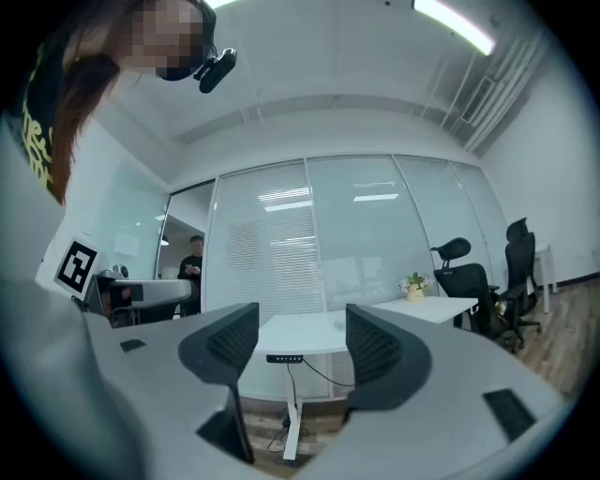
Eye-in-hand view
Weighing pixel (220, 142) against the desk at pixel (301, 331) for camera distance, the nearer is the desk at pixel (301, 331).
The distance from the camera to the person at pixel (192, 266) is 1.6m.
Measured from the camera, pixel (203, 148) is 1.8m away.
